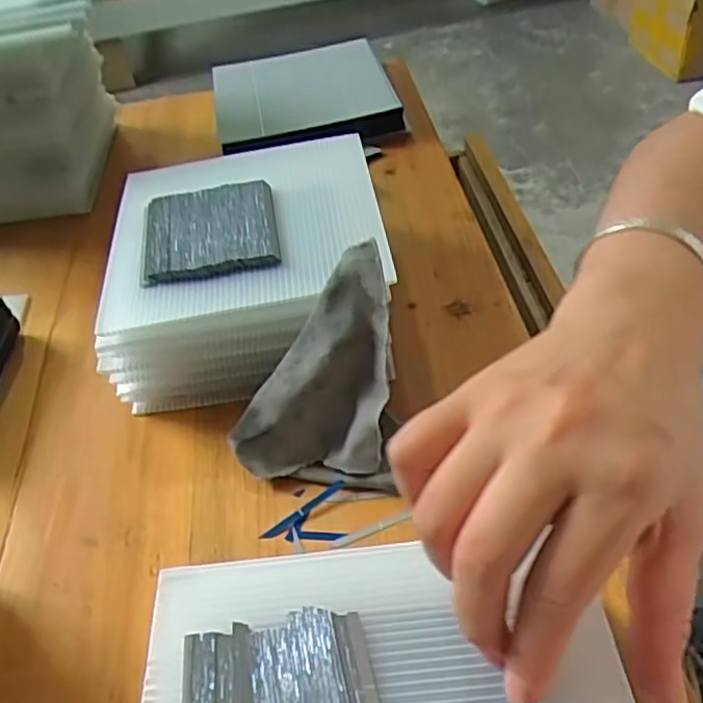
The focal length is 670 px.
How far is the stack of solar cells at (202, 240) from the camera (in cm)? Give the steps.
Endpoints: (143, 242), (277, 225)
Actual span ≈ 7.9 cm
Span in pixels = √((277 − 143)² + (242 − 225)²) = 135 px
Depth = focal length × actual span / span in pixels = 670 × 7.9 / 135 = 39.2 cm
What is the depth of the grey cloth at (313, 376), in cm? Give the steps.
Endpoints: (354, 245), (349, 481)
Actual span ≈ 12.1 cm
Span in pixels = √((354 − 349)² + (481 − 245)²) = 236 px
Depth = focal length × actual span / span in pixels = 670 × 12.1 / 236 = 34.4 cm
